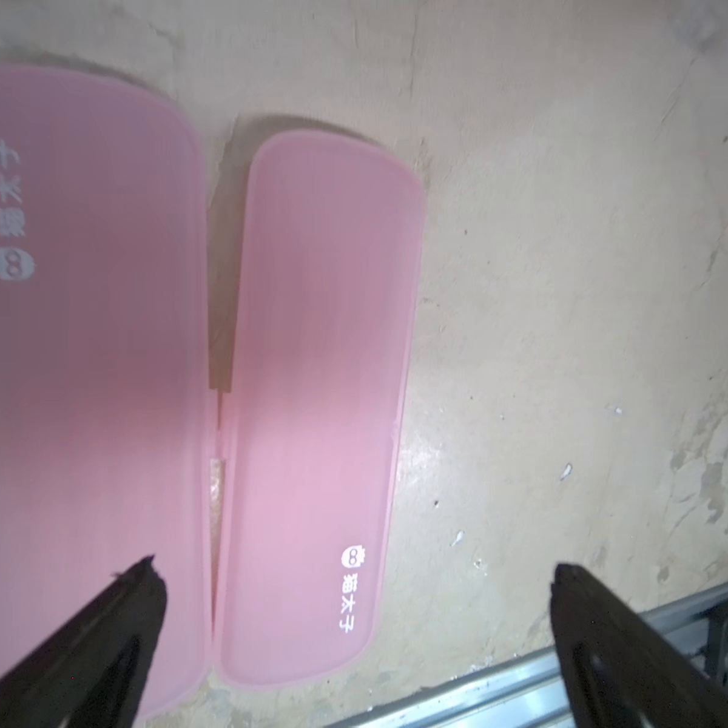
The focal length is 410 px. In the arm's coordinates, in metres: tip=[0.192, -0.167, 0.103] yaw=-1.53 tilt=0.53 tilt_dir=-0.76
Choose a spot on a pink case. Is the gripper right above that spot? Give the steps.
Pink case: pixel (313, 405)
Where the gripper would land: (293, 468)
Offset right in the picture ≈ 0.009 m
Offset up in the picture ≈ 0.023 m
Picture right, in the arm's axes = (cos(yaw), sin(yaw)) = (cos(-1.53), sin(-1.53)) = (0.041, -0.999)
Picture up, in the arm's axes = (-sin(yaw), cos(yaw)) = (0.999, 0.041)
Move = offset right × picture right + offset up × picture up = 0.009 × (0.041, -0.999) + 0.023 × (0.999, 0.041) = (0.023, -0.008) m
Target = tip + move = (0.192, -0.167) + (0.023, -0.008) = (0.215, -0.175) m
Length of the move = √(0.023² + (-0.008)²) = 0.024 m
Lined up (within 0.02 m)? 0.024 ≥ 0.02, so no
